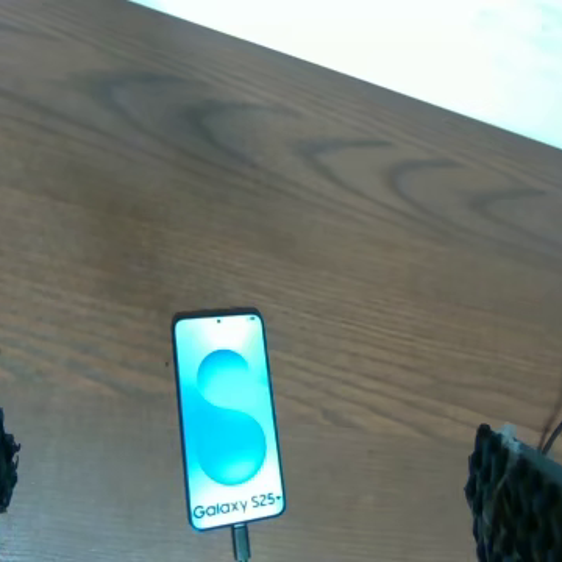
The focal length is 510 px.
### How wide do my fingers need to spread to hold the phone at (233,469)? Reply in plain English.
Maybe 3.0 inches.

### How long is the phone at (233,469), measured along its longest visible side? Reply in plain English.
It's about 6.3 inches long.

